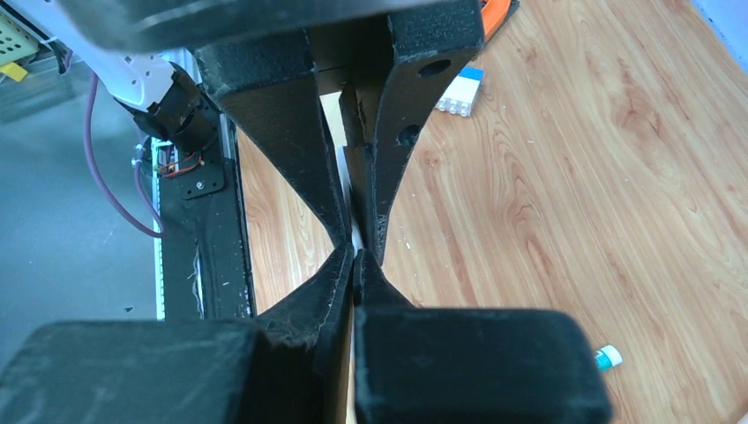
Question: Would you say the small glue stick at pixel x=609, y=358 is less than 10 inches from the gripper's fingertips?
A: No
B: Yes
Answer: A

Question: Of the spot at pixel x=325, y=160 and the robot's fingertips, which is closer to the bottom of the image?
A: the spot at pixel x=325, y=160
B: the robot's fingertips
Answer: B

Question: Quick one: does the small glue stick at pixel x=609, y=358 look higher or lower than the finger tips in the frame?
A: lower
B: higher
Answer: A

